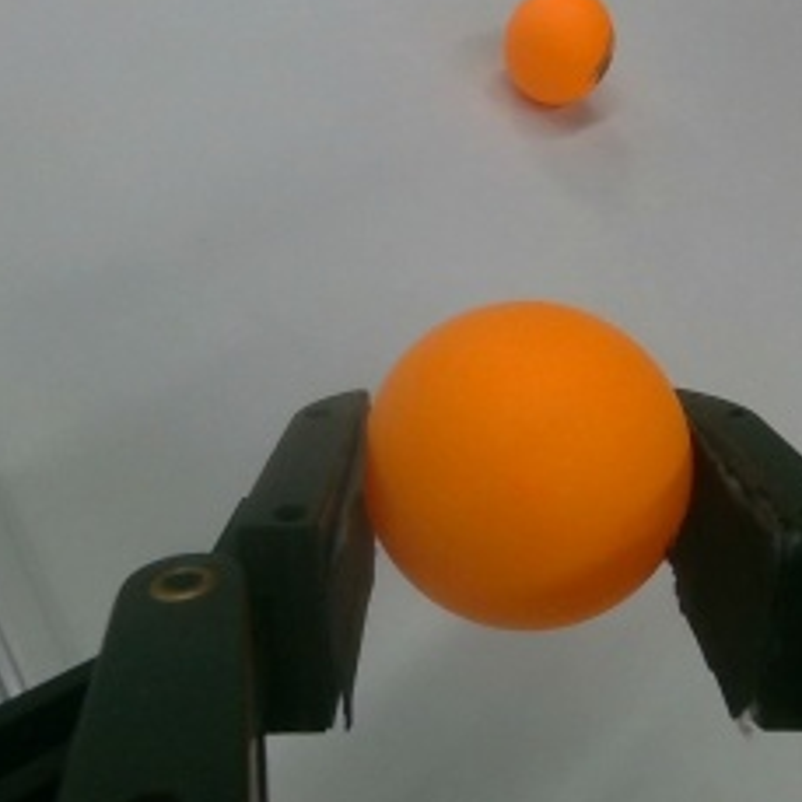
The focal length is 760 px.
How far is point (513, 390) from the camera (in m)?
0.07
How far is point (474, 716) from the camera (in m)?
0.17
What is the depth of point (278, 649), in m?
0.07
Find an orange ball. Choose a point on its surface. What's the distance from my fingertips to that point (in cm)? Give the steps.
Where the fingertips would meet: at (509, 456), depth: about 11.4 cm
Orange ball: at (562, 29), depth: about 26.0 cm
Forward = object depth - fingertip depth = 26.0 - 11.4 = 14.6 cm
Right of the fingertips: about 3.1 cm
Down from the fingertips: about -13.7 cm
Straight-line distance = sqrt(forward^2 + right^2 + down^2) = sqrt(14.6^2 + 3.1^2 + (-13.7)^2) = 20.3 cm
